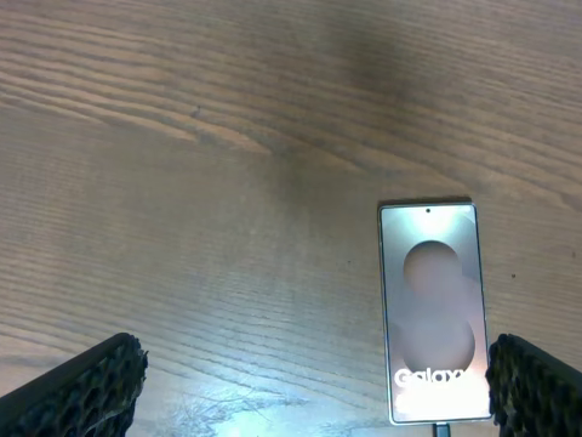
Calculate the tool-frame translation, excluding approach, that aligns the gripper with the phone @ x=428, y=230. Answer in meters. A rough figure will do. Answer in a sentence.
You'd move 0.08 m right and 0.07 m down.
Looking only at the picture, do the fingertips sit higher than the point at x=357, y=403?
Yes.
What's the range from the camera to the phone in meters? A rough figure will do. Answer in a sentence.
I'd estimate 0.30 m.
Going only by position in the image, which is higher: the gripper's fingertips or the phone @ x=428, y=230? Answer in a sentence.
In the image, the phone @ x=428, y=230 appears higher than the gripper's fingertips.
